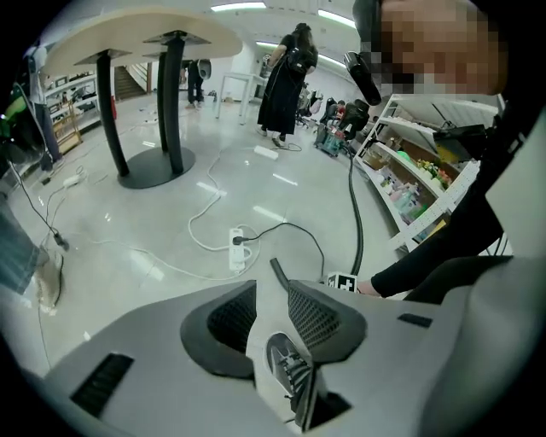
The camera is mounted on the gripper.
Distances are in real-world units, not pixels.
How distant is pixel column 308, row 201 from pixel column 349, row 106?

2599 mm

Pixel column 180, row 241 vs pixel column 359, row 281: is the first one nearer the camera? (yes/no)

yes

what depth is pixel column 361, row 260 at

658 mm

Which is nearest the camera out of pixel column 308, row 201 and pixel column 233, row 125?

pixel column 308, row 201

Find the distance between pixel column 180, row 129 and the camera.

1142 mm

